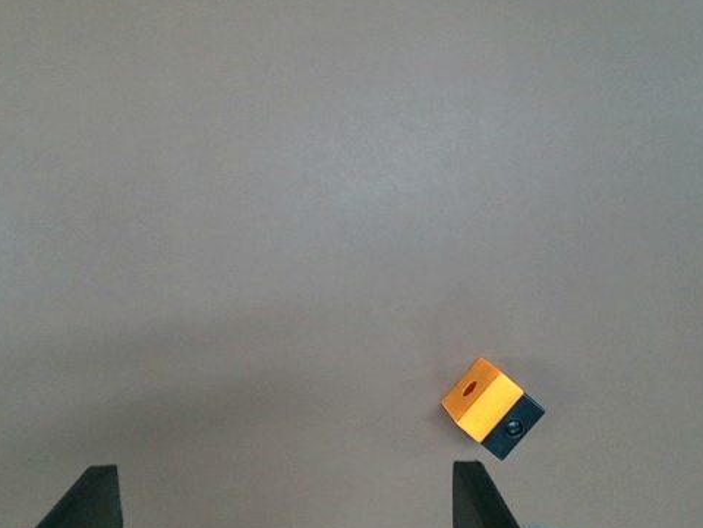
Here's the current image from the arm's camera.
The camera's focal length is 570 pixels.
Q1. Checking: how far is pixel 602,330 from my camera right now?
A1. 66.5 cm.

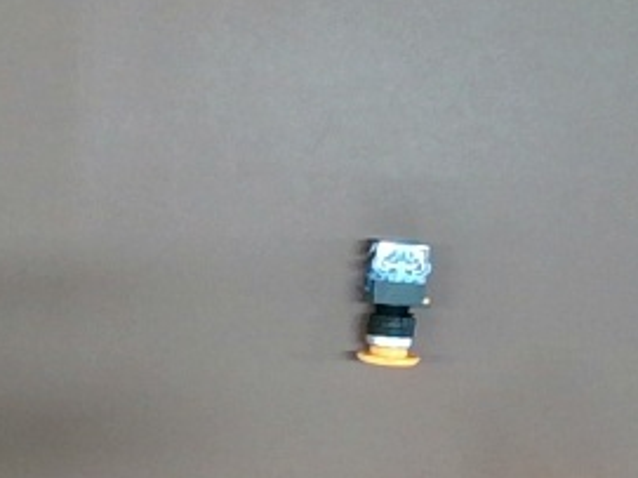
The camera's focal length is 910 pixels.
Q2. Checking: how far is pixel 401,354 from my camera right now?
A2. 56.2 cm.

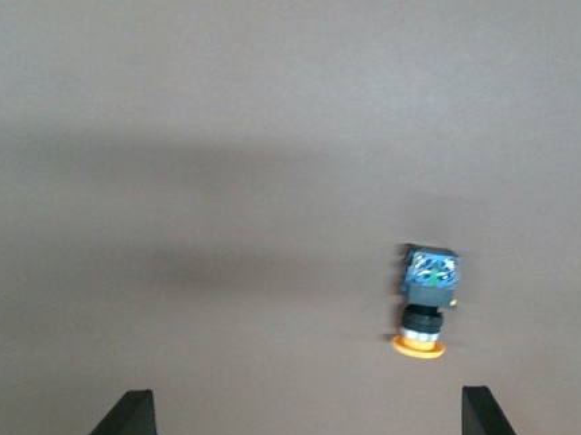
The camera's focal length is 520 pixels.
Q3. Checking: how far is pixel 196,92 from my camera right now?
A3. 36.4 cm.

